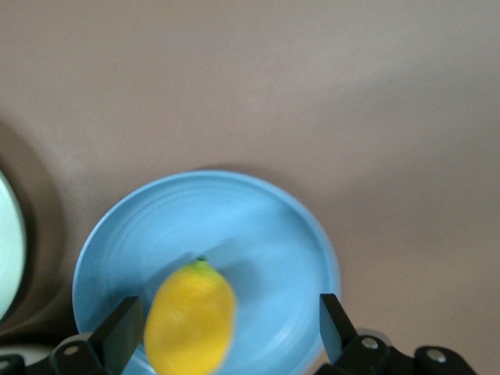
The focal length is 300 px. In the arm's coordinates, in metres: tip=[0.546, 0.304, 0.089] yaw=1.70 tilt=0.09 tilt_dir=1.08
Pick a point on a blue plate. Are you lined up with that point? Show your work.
Blue plate: pixel (257, 226)
Going straight down, the gripper lands at: (230, 249)
Gap right in the image ≈ 0.021 m
Gap up in the image ≈ 0.019 m
Image right, in the arm's axes = (cos(yaw), sin(yaw)) = (cos(1.70), sin(1.70)) = (-0.129, 0.992)
Image up, in the arm's axes = (-sin(yaw), cos(yaw)) = (-0.992, -0.129)
Move = gap right × image right + gap up × image up = 0.021 × (-0.129, 0.992) + 0.019 × (-0.992, -0.129) = (-0.022, 0.018) m
Goal = tip + move = (0.546, 0.304) + (-0.022, 0.018) = (0.524, 0.322) m
Distance to move = √((-0.022)² + 0.018²) = 0.028 m
Lined up (within 0.02 m)? 0.028 ≥ 0.02, so no
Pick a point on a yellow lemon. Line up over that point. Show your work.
Yellow lemon: pixel (190, 316)
Going straight down, the gripper lands at: (230, 249)
Gap right in the image ≈ -0.028 m
Gap up in the image ≈ -0.030 m
Image right, in the arm's axes = (cos(yaw), sin(yaw)) = (cos(1.70), sin(1.70)) = (-0.129, 0.992)
Image up, in the arm's axes = (-sin(yaw), cos(yaw)) = (-0.992, -0.129)
Move = gap right × image right + gap up × image up = -0.028 × (-0.129, 0.992) + (-0.030) × (-0.992, -0.129) = (0.033, -0.024) m
Goal = tip + move = (0.546, 0.304) + (0.033, -0.024) = (0.579, 0.280) m
Distance to move = √(0.033² + (-0.024)²) = 0.041 m
Already lined up (within 0.02 m)? 0.041 ≥ 0.02, so no
